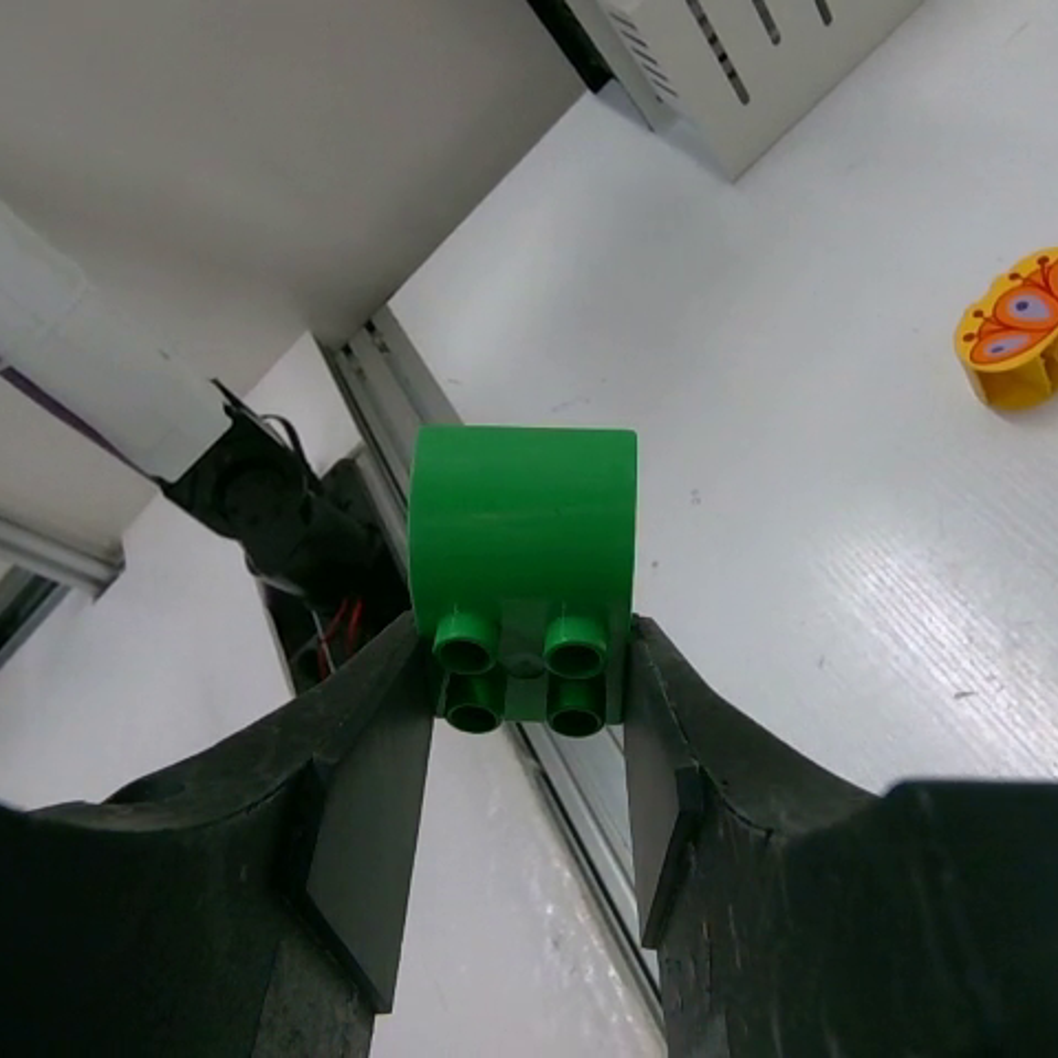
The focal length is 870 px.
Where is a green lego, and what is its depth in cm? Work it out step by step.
Location: (521, 512)
Opposite edges: (410, 578), (631, 584)
Apparent span = sqrt((631 - 410)^2 + (584 - 578)^2) = 221 px
Real span: about 3.1 cm
Distance = focal length * real span / apparent span = 870 * 3.1 / 221 = 12.2 cm
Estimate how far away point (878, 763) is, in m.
0.333
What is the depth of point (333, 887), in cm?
8.2
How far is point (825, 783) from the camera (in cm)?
7.6
